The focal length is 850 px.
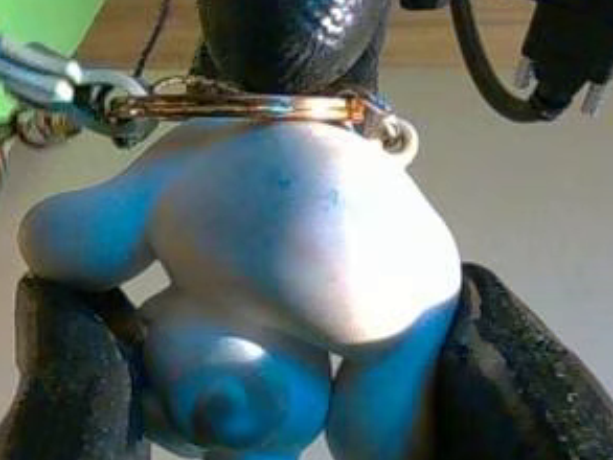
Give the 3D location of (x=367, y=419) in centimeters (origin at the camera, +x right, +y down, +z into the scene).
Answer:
(0.6, 1.8, 8.2)

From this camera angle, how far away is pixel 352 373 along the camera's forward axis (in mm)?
82

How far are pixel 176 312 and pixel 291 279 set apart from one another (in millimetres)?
13

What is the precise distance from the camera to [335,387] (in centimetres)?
8.3

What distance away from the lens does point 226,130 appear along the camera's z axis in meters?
0.08

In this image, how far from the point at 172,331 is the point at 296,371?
13 millimetres

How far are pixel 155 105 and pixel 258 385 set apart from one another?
32 millimetres

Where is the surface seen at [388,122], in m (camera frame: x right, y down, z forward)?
(0.008, -0.011, 0.088)

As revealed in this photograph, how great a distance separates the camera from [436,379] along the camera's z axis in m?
0.08

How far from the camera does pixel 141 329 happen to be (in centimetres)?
8.4

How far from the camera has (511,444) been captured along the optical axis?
7.1 centimetres

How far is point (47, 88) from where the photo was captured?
3.46 inches

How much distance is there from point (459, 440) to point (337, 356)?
14 mm

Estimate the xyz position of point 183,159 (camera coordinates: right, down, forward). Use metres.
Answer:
(-0.012, -0.007, 0.084)

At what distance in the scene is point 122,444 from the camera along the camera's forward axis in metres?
0.07

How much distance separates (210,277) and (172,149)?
0.048 ft

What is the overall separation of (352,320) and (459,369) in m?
0.01

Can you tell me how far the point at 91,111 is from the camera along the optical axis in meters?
0.09
